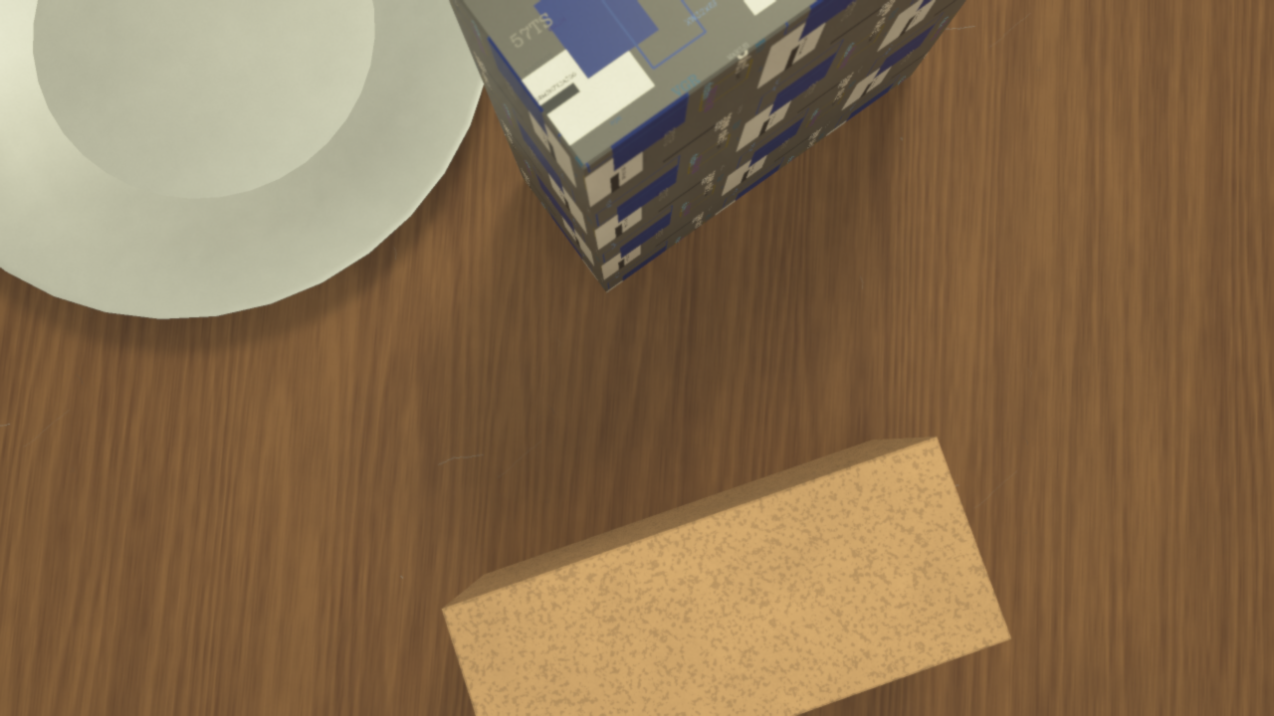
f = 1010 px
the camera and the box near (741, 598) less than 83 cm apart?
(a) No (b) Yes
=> b
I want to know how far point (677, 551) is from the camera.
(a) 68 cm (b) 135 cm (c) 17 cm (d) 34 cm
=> d
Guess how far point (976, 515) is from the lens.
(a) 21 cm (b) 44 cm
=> b
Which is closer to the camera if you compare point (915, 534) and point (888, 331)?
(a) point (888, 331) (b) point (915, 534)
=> b
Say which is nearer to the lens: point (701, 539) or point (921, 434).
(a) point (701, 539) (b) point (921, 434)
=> a
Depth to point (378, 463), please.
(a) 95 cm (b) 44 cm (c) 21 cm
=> b
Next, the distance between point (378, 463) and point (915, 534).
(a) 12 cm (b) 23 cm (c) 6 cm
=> b
